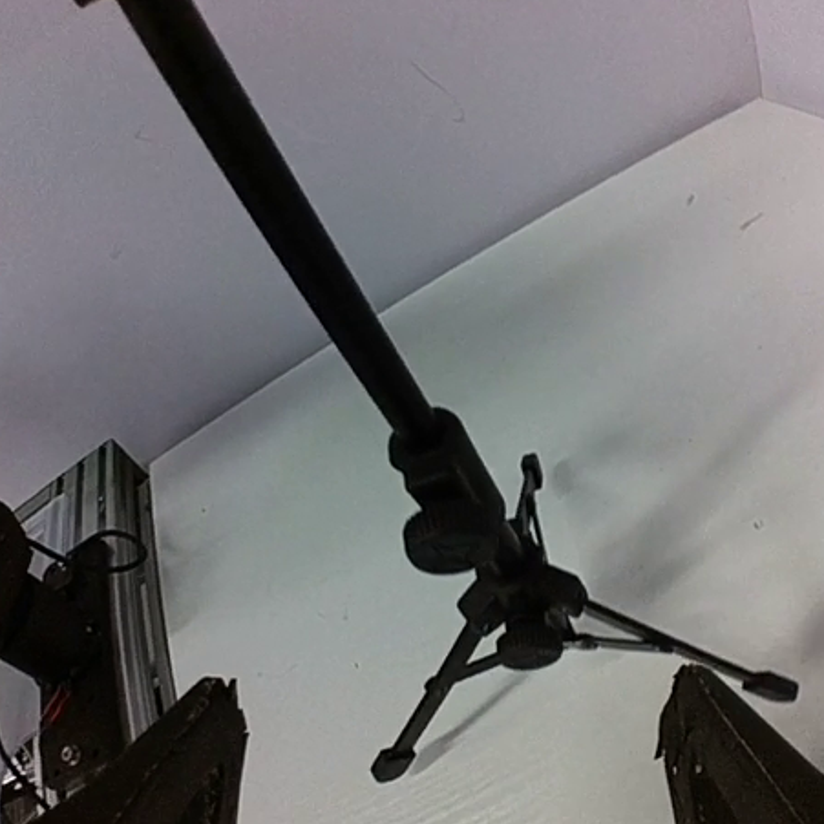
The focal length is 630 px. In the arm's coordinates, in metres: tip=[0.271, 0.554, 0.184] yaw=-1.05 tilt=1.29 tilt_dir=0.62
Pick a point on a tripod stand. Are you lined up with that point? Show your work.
Tripod stand: at (497, 603)
Spot straight below the gripper: (611, 821)
Gap right in the picture: about -0.016 m
Gap up in the picture: about 0.065 m
Picture right, in the arm's axes = (cos(yaw), sin(yaw)) = (cos(-1.05), sin(-1.05)) = (0.498, -0.867)
Picture up, in the arm's axes = (-sin(yaw), cos(yaw)) = (0.867, 0.498)
Move = gap right * picture right + gap up * picture up = -0.016 * (0.498, -0.867) + 0.065 * (0.867, 0.498) = (0.048, 0.046) m
Target = tip + move = (0.271, 0.554) + (0.048, 0.046) = (0.319, 0.600) m
Length of the move = sqrt(0.048^2 + 0.046^2) = 0.066 m
Lined up (within 0.02 m)? 0.066 >= 0.02, so no
